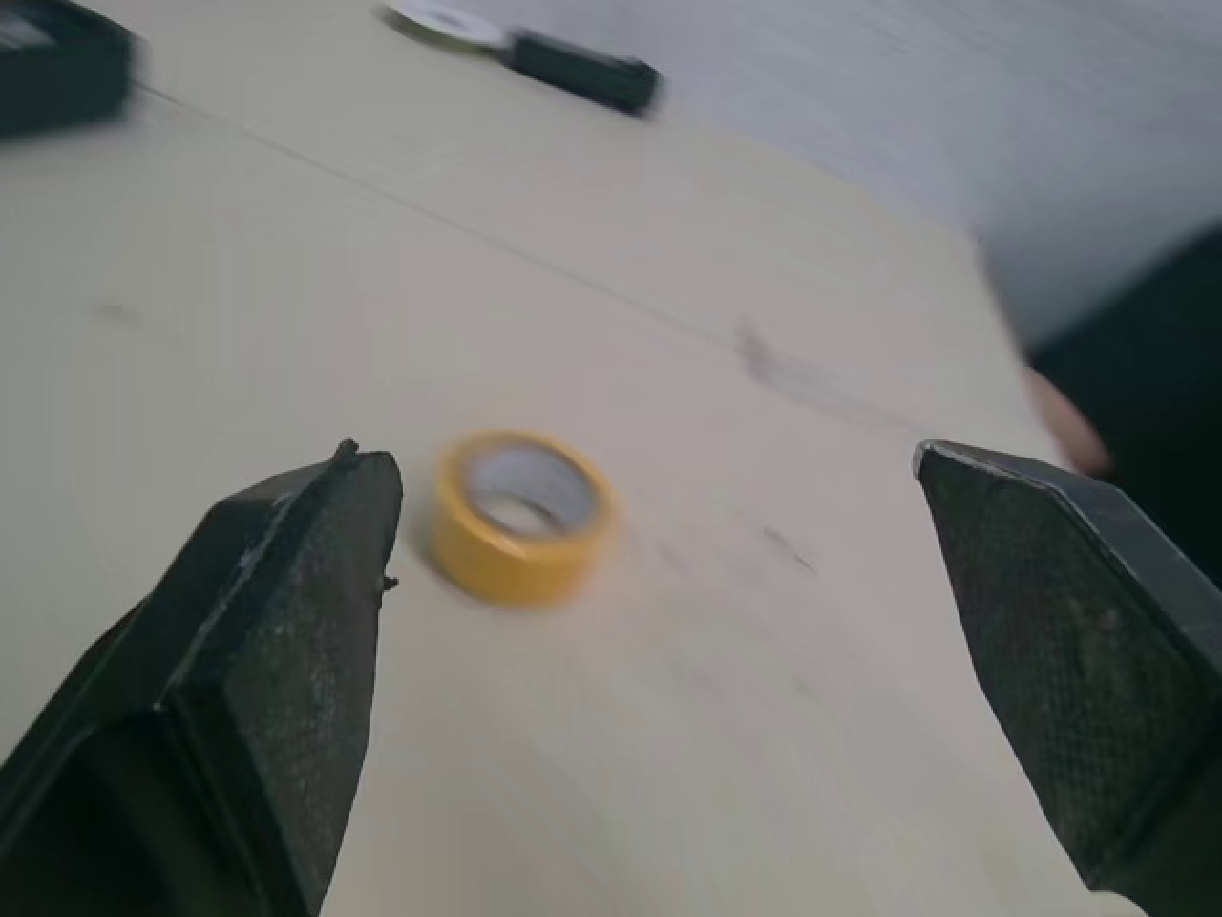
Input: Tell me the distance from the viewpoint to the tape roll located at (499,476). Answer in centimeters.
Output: 22.2
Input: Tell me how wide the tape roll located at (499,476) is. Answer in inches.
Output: 1.9
